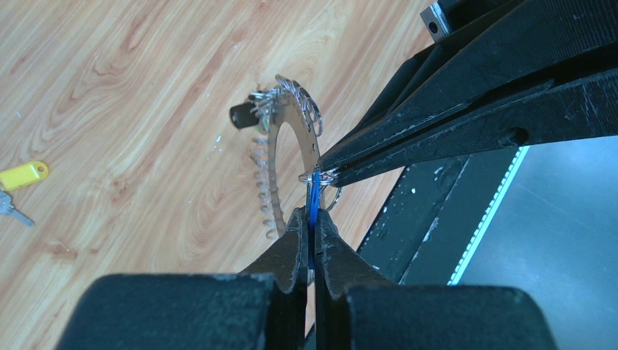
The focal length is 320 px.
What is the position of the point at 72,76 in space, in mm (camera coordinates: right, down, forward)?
(-279, -116, 358)

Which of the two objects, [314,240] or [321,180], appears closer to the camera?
[314,240]

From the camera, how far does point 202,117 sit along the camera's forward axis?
14.69 inches

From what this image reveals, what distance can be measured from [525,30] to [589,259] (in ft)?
1.557

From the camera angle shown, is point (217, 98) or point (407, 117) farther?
point (217, 98)

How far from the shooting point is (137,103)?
0.365m

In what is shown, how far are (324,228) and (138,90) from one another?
34.9 centimetres

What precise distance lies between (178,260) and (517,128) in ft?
1.162

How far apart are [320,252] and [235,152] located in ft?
0.993

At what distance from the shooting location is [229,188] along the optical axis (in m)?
0.371

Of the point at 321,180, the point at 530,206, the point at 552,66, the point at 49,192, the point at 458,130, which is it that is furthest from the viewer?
the point at 530,206

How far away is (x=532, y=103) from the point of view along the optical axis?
0.346 ft

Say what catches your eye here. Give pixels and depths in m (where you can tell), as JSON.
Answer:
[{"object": "loose yellow key", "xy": [23, 175], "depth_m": 0.337}, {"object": "black key", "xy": [243, 114]}, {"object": "keyring", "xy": [300, 125]}]

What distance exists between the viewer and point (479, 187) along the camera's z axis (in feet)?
1.330

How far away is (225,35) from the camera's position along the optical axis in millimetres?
384

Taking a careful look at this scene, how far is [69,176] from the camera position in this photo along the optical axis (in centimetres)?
35.0

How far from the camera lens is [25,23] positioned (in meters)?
0.356

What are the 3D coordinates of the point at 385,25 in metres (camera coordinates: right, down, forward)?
(0.093, -0.200, 0.411)
